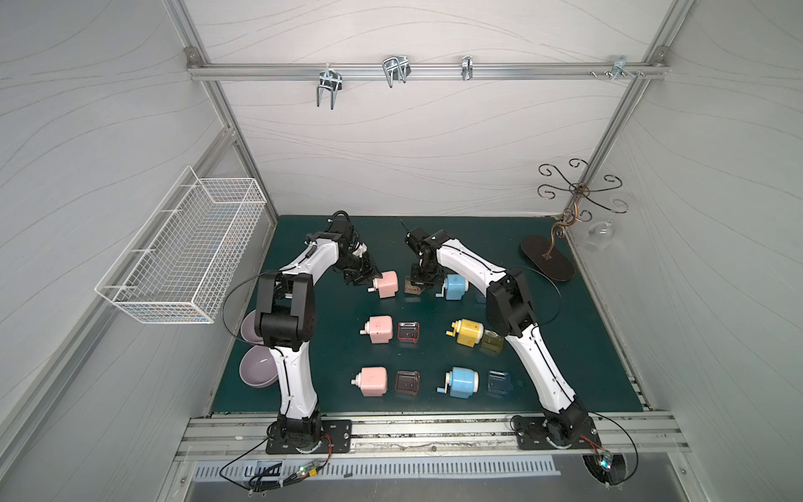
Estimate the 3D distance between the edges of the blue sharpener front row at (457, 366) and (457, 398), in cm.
8.0
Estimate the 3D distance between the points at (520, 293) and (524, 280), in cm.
2.8
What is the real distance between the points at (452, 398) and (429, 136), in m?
0.786
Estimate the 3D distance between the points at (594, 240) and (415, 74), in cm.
70.8
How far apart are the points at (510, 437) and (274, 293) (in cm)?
66.2
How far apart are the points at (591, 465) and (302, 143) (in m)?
1.192
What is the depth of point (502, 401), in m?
0.809
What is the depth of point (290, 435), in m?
0.690
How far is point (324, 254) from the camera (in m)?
0.671
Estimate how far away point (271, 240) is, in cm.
118.0
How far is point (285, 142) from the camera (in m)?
1.001
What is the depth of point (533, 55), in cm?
81.4
